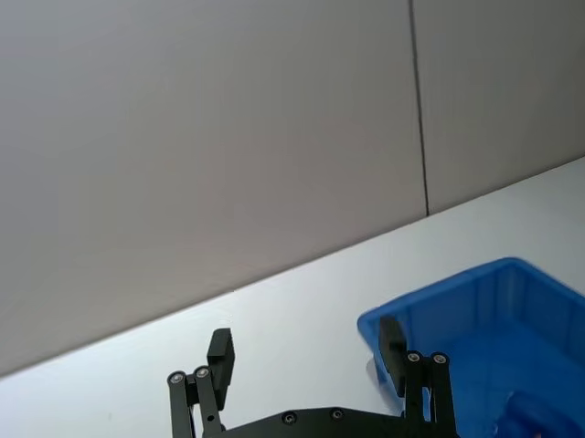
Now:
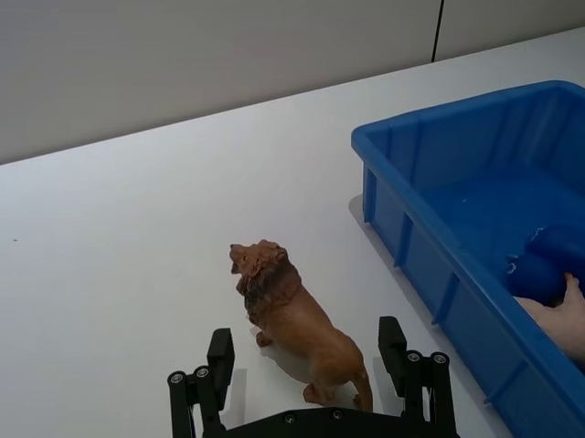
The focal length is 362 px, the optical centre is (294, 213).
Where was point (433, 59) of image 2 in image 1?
[428, 212]
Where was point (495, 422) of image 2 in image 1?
out of view
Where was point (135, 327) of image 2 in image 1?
out of view
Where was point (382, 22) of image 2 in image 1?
[379, 195]
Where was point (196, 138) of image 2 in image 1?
[241, 308]
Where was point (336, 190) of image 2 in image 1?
[354, 352]
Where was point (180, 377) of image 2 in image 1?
on the gripper
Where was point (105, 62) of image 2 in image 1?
[171, 255]
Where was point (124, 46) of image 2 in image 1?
[185, 242]
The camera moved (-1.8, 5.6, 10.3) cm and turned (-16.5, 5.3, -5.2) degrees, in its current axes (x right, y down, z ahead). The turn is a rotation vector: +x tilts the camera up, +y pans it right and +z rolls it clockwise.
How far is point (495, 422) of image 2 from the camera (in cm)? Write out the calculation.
Match in image 1: out of view, so can't triangulate
Depth ≈ 17.6 cm
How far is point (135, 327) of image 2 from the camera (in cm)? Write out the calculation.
Match in image 1: out of view, so can't triangulate
Depth ≈ 22.5 cm
